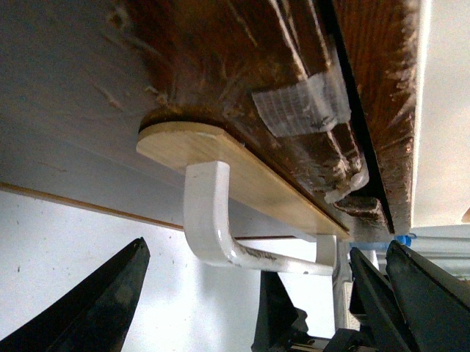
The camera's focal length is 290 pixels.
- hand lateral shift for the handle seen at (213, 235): Left: 1.5 centimetres.
